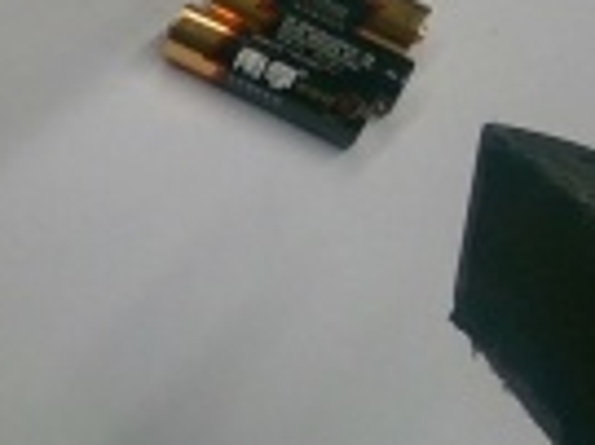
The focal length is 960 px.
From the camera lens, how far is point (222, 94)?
0.231 meters

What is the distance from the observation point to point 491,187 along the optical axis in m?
0.104

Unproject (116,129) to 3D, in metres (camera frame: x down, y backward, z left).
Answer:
(-0.021, -0.217, 0.041)

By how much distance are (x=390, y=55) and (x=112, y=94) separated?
0.214 feet

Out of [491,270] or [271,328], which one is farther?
[271,328]

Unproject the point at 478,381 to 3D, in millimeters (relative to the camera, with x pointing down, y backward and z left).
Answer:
(31, -208, -34)

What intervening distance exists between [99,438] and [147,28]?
4.14 inches

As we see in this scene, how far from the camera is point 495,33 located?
0.874 feet

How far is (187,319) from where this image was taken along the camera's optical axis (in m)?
0.197

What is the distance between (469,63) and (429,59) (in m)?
0.010

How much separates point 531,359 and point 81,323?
0.363 ft

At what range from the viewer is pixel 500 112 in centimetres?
25.1

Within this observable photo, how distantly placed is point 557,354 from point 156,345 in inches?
4.29

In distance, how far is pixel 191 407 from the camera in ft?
0.615

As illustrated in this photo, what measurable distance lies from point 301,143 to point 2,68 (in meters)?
0.073

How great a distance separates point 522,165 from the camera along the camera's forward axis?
9.9 centimetres

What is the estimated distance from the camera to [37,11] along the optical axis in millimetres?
229

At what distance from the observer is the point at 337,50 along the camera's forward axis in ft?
0.753

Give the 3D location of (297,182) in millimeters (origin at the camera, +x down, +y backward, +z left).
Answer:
(-9, -223, 1)
